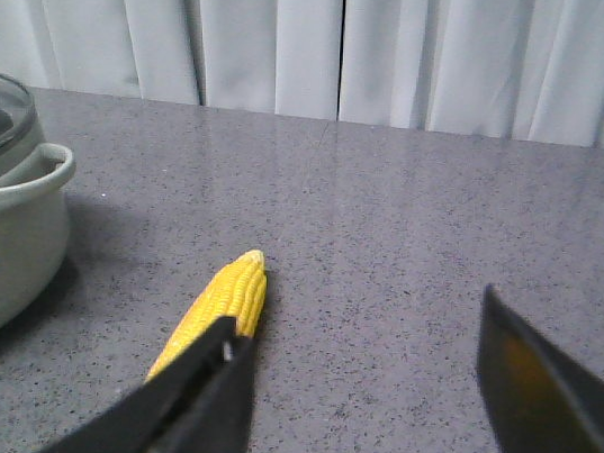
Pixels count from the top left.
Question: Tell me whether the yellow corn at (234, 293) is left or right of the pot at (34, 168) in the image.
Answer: right

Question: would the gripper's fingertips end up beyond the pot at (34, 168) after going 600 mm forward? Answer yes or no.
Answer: yes

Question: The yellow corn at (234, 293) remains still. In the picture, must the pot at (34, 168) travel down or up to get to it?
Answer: down

